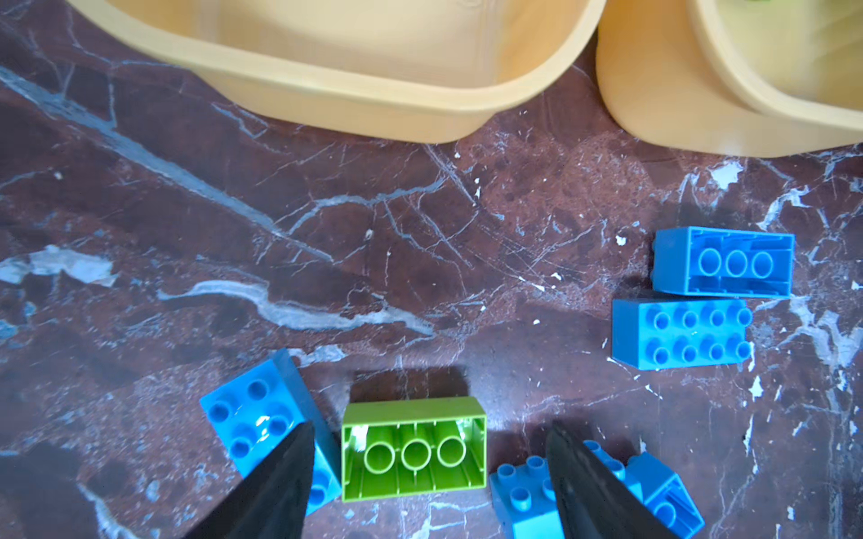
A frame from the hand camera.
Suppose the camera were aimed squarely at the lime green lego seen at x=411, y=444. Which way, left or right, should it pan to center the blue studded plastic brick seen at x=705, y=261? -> right
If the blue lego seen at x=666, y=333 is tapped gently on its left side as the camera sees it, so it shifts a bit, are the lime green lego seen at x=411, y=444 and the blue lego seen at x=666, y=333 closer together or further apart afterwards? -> further apart
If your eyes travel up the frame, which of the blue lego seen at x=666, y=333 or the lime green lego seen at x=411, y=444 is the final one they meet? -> the blue lego
